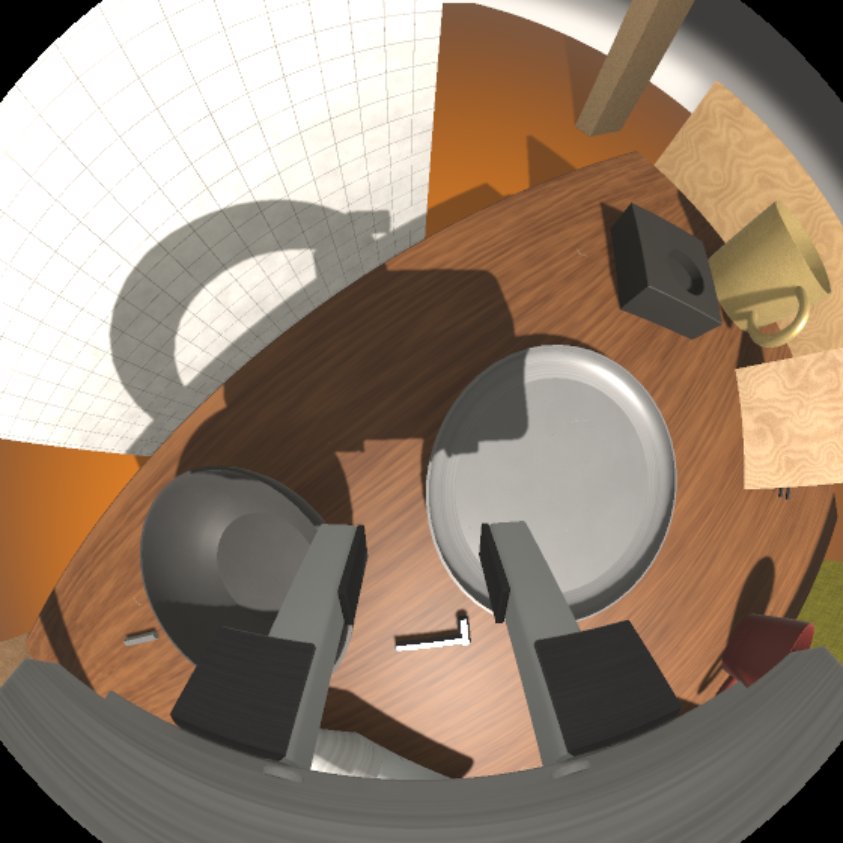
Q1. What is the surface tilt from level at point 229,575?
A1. 1 deg

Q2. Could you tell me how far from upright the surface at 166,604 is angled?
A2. 9 deg

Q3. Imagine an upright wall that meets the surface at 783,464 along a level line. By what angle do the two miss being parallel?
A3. 28 deg

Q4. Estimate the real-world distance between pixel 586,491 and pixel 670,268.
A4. 164 mm

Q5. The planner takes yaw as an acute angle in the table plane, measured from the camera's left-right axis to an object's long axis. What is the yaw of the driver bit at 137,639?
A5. 27 deg

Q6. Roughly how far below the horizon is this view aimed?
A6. 82 deg

